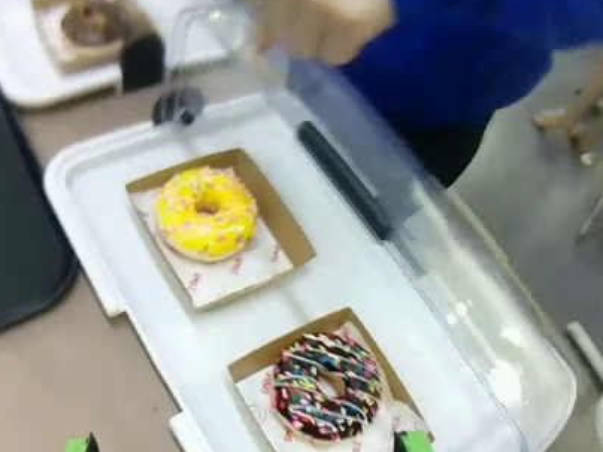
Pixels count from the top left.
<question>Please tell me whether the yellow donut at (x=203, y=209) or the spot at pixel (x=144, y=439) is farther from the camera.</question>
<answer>the yellow donut at (x=203, y=209)</answer>
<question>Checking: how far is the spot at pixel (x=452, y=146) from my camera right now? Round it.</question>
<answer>31 inches</answer>
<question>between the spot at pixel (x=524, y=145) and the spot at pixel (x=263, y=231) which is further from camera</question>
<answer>the spot at pixel (x=524, y=145)</answer>
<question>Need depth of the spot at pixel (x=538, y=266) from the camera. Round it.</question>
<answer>77 inches</answer>
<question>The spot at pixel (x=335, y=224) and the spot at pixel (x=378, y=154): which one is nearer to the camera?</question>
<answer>the spot at pixel (x=378, y=154)</answer>
